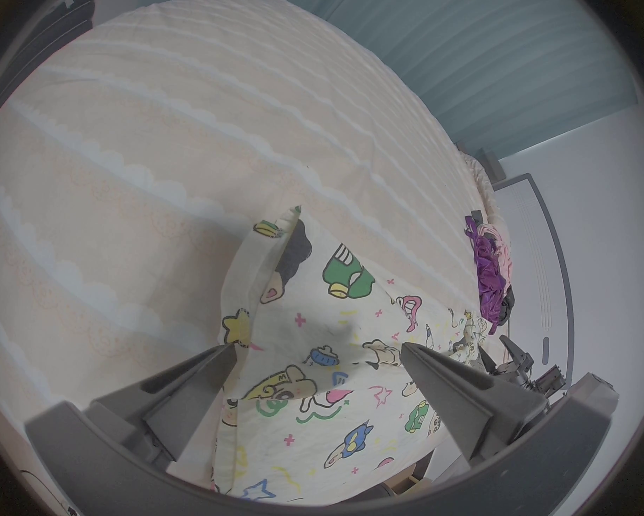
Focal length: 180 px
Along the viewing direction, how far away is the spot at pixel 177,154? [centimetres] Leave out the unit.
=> 10
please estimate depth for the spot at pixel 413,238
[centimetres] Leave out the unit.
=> 25
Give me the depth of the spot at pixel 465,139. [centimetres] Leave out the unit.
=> 112
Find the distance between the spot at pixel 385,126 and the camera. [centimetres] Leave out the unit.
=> 30
